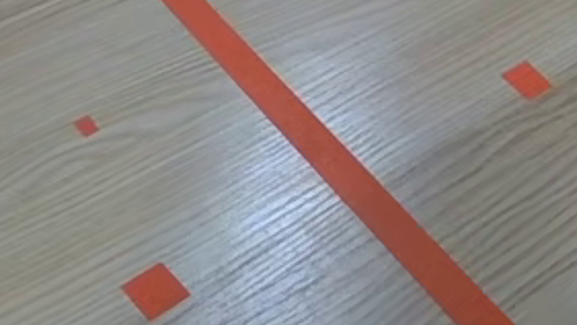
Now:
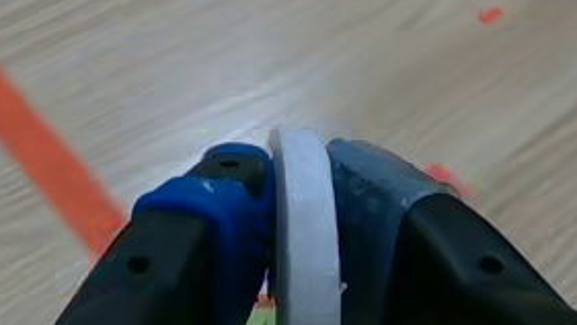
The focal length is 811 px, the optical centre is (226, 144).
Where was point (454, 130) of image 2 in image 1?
[544, 37]
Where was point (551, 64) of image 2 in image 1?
out of view
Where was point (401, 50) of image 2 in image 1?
out of view
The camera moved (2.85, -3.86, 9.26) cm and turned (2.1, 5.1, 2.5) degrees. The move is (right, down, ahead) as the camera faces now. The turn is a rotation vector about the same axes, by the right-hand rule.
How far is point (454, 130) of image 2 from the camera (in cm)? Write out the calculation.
Match in image 1: (544, 37)
Lens distortion: small
With the camera's turn undone = (544, 37) rotated by (-2.1, -5.1, -2.5) degrees = (458, 58)
Parallax in y = 58 - 130 = -72 px
Pixels from centre = 58 - 144 = -86 px
Depth = (focal length * move down - pixels from centre * move ahead) / parallax = (811 * (-3.86) - (-86) * 9.26) / (-72) = (-3130.46 - (-796.36)) / (-72) = -2334.1 / (-72) = 32.4 cm
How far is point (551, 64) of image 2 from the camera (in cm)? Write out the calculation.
Match in image 1: out of view, so can't triangulate
Estimated depth ≈ 35.1 cm
